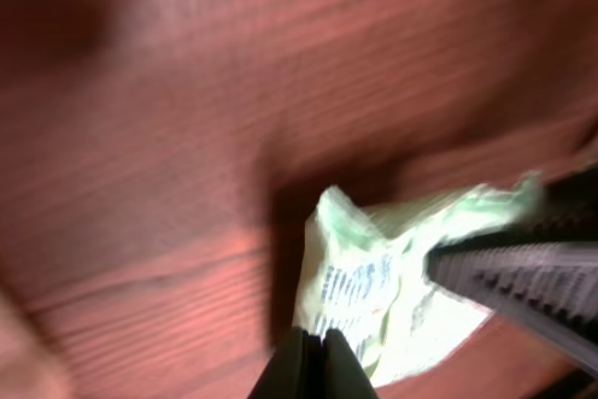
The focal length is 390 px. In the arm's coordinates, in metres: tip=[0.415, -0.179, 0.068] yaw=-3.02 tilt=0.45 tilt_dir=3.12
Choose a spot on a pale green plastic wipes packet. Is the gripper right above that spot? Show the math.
Pale green plastic wipes packet: pixel (368, 295)
Spot straight below the gripper: (230, 211)
Gap right in the picture ≈ 0.050 m
Gap up in the picture ≈ -0.040 m
Picture right, in the arm's axes = (cos(yaw), sin(yaw)) = (cos(-3.02), sin(-3.02)) = (-0.993, -0.121)
Picture up, in the arm's axes = (-sin(yaw), cos(yaw)) = (0.121, -0.993)
Move = gap right · picture right + gap up · picture up = 0.050 · (-0.993, -0.121) + (-0.040) · (0.121, -0.993) = (-0.054, 0.034) m
New position = tip + move = (0.415, -0.179) + (-0.054, 0.034) = (0.361, -0.145) m
Distance to move = √((-0.054)² + 0.034²) = 0.064 m
Lined up (within 0.02 m)? 0.064 ≥ 0.02, so no
